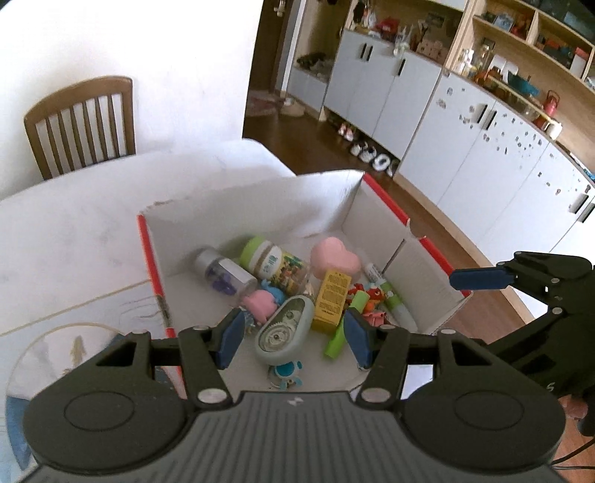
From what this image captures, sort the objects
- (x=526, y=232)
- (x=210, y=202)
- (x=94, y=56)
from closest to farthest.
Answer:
1. (x=210, y=202)
2. (x=94, y=56)
3. (x=526, y=232)

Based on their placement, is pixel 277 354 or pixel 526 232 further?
pixel 526 232

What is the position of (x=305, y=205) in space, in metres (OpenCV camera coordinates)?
(0.014, -0.054, 0.353)

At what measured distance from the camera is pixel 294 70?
8.265 feet

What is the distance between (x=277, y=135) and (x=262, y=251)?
82.17 inches

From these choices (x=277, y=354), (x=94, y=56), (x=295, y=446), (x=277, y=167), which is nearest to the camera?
(x=295, y=446)

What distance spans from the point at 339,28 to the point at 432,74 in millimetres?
1256

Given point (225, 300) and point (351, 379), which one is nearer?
point (351, 379)

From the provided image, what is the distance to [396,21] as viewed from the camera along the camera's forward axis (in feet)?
5.475

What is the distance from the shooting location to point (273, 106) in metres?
2.524

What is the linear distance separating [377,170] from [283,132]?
2.802ft

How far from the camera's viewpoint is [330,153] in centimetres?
214.5

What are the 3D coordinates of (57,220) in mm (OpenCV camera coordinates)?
(-382, -45, 325)

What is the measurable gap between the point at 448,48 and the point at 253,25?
55.88 inches

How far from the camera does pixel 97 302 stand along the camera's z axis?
27.0 cm

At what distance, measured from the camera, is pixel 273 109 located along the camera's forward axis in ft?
8.193

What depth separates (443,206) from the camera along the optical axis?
173.3 centimetres

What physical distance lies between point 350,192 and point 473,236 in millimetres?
1657

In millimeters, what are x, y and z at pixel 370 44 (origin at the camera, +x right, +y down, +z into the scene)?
(592, -1592, 1694)

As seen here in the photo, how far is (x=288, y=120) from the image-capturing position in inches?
95.26

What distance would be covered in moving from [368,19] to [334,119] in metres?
1.063

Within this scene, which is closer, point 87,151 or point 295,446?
point 295,446

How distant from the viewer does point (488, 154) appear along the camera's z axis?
1.324 metres
